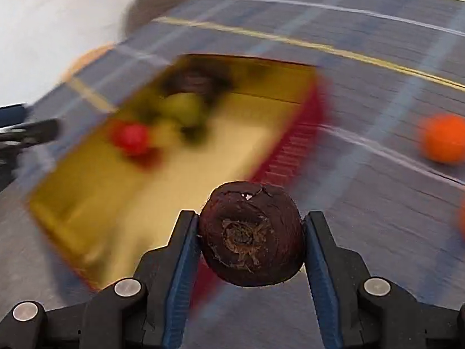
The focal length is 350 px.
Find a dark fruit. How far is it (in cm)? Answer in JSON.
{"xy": [250, 234], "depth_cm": 10.3}
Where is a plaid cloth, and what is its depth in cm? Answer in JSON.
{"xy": [451, 281], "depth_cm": 16.8}
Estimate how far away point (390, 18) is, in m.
0.42
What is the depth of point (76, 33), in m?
1.57
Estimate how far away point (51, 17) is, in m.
1.46
